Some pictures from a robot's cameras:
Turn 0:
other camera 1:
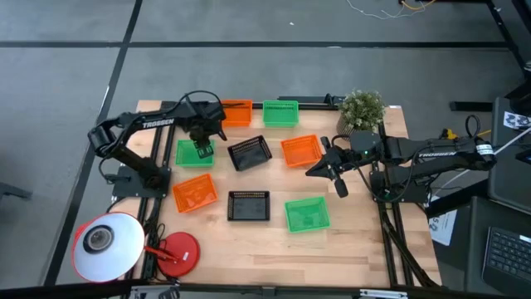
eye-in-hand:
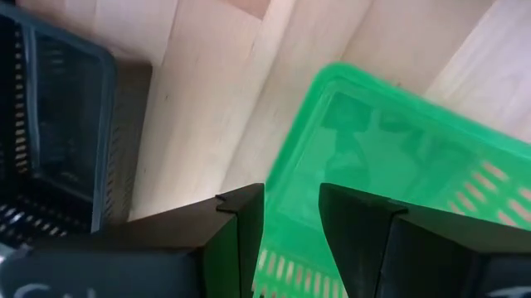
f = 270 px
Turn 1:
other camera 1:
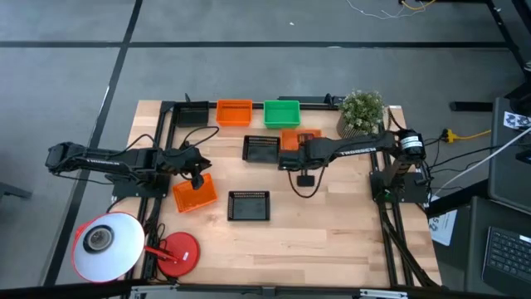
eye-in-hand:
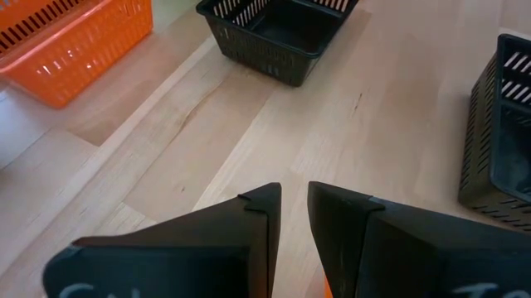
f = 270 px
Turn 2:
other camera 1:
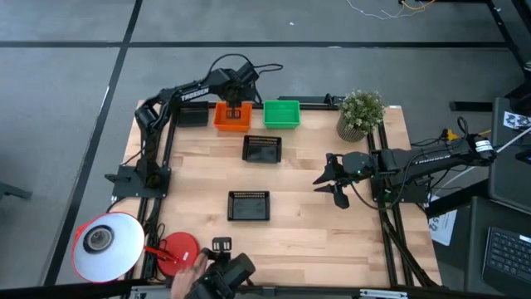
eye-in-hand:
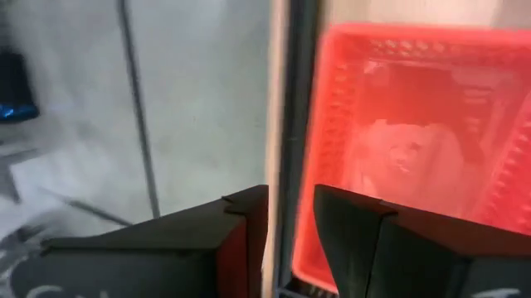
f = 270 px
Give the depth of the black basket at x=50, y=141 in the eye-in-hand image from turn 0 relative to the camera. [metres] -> Looks like 0.193 meters.
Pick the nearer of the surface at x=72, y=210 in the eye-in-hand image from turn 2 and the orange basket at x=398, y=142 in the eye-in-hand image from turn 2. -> I'd say the orange basket at x=398, y=142 in the eye-in-hand image from turn 2.
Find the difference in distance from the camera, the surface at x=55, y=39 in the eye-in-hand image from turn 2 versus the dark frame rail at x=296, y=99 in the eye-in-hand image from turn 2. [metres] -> Roughly 1.338 meters farther from the camera.
